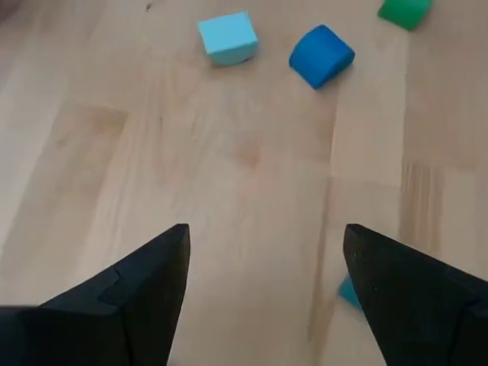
Viewing this photo the right way up, on which side of the blue cylinder seen at (322, 55) does the light blue cube seen at (229, 38) appear: left or right?
1) left 2) right
1
Wiping the photo from its right edge toward its left edge, which gets reached sooner, the blue cylinder seen at (322, 55) or the light blue cube seen at (229, 38)?
1) the light blue cube 2) the blue cylinder
2
